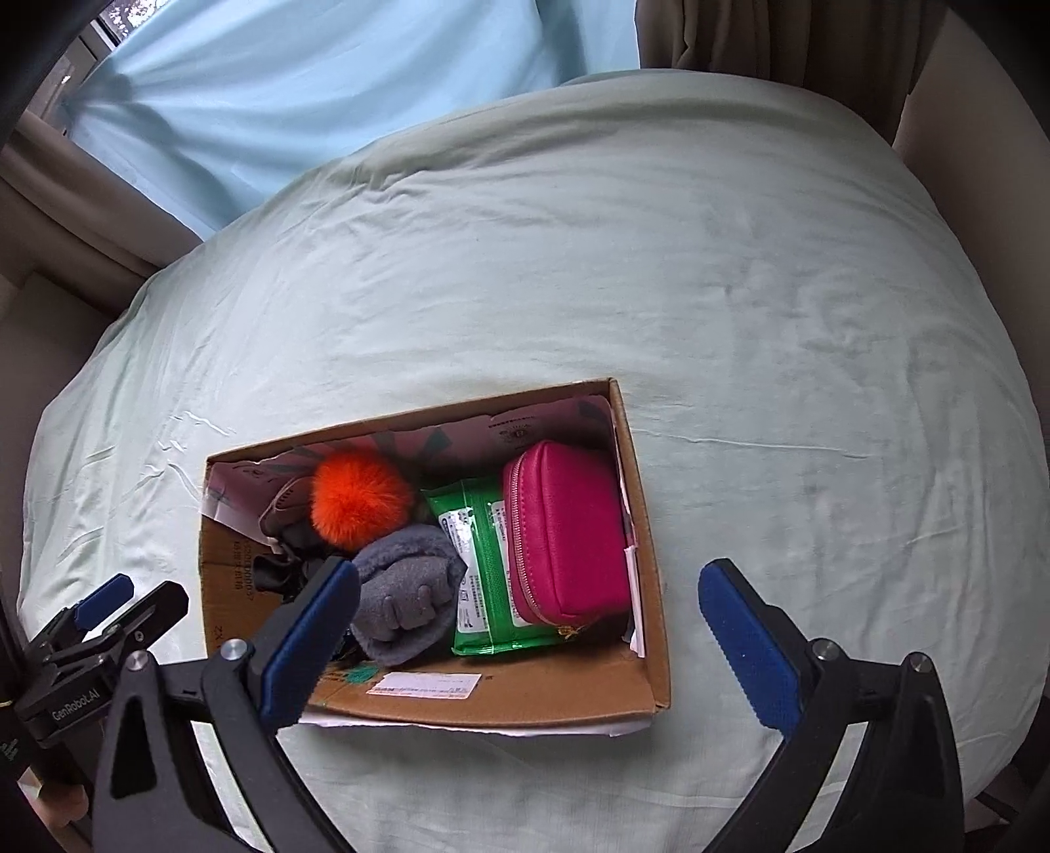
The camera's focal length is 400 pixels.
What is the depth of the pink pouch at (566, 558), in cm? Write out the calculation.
Actual size ≈ 10.0 cm
Edge pixels: (556, 442), (573, 627)
Size in pixels = sqrt((573 - 556)^2 + (627 - 442)^2) = 186 px
Depth = focal length * actual size / size in pixels = 400 * 10.0 / 186 = 21.5 cm
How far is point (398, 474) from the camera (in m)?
0.252
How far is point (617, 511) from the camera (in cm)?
22.0
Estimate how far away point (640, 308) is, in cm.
31.0
